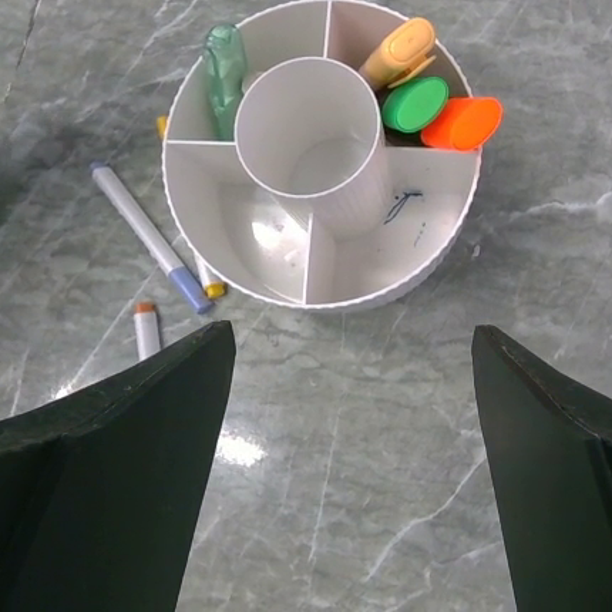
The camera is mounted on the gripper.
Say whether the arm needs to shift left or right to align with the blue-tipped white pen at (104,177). Left.
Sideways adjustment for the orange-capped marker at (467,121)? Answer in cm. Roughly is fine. Right 4 cm.
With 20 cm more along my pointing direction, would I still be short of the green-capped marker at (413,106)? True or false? False.
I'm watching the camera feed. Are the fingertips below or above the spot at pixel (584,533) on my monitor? Above.
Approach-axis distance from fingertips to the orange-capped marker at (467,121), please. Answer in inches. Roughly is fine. Approximately 4 in.
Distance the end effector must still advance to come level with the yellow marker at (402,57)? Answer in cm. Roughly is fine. Approximately 12 cm.
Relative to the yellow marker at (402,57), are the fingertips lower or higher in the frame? Lower.
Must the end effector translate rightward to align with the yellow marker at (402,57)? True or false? True.
